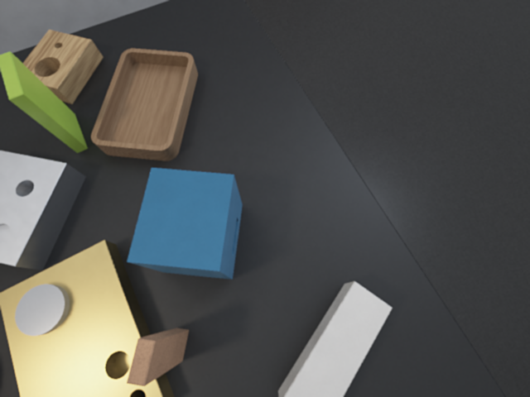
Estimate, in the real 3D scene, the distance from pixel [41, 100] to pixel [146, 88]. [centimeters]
11.6
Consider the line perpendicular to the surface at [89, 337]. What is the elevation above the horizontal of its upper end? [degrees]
90
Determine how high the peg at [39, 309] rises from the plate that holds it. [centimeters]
0.7
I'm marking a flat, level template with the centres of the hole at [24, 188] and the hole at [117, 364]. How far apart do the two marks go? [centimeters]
19.6
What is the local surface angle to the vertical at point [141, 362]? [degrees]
90
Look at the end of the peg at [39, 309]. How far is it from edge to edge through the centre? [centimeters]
4.2
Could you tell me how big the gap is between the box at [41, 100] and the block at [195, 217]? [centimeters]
13.2
